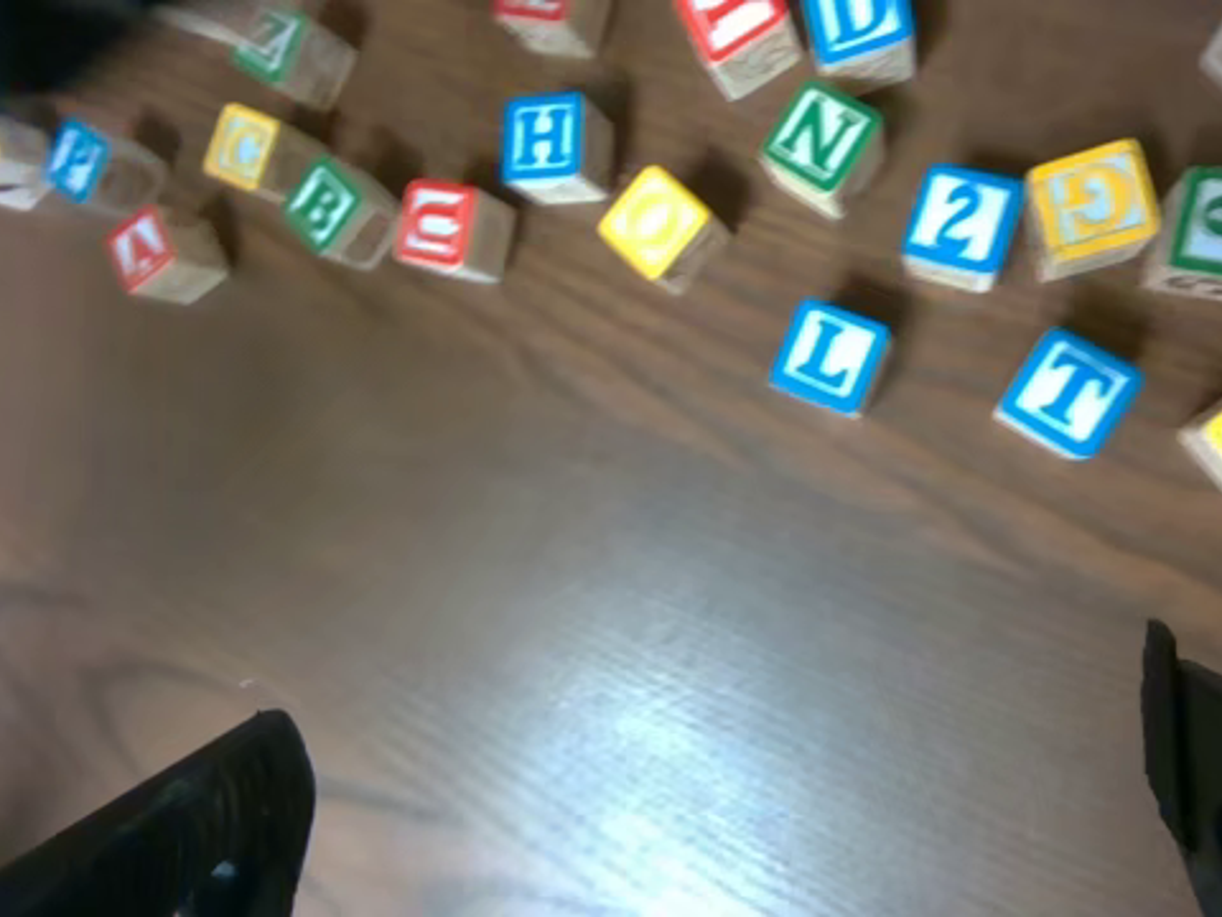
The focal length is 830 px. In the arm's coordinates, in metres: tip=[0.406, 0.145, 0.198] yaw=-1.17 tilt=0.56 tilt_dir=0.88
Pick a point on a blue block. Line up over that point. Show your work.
Blue block: pixel (828, 360)
Going straight down, the gripper lands at: (864, 588)
Error right in the image ≈ -0.008 m
Error up in the image ≈ 0.076 m
Image right, in the arm's axes = (cos(yaw), sin(yaw)) = (cos(-1.17), sin(-1.17)) = (0.390, -0.921)
Image up, in the arm's axes = (-sin(yaw), cos(yaw)) = (0.921, 0.390)
Move = error right * image right + error up * image up = -0.008 * (0.390, -0.921) + 0.076 * (0.921, 0.390) = (0.067, 0.037) m
Goal = tip + move = (0.406, 0.145) + (0.067, 0.037) = (0.473, 0.182) m
Distance to move = sqrt(0.067^2 + 0.037^2) = 0.077 m
Lined up to begin with (within 0.02 m)? 0.077 >= 0.02, so no
